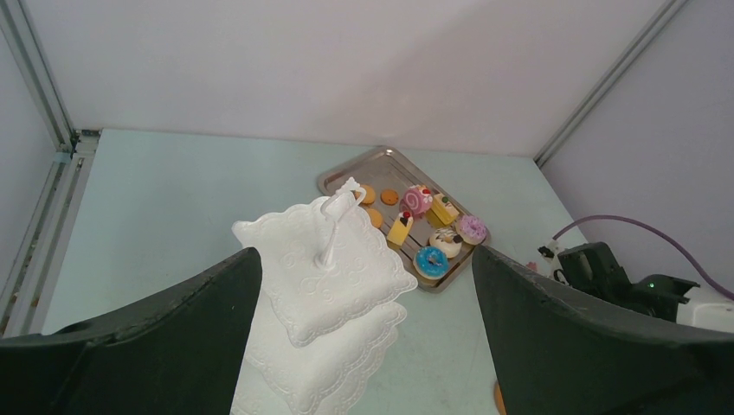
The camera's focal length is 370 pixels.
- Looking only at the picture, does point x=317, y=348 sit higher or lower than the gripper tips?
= Lower.
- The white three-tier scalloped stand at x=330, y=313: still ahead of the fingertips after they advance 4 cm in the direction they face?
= Yes.
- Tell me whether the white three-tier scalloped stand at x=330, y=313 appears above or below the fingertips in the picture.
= Below.
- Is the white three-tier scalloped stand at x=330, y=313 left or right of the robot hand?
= left
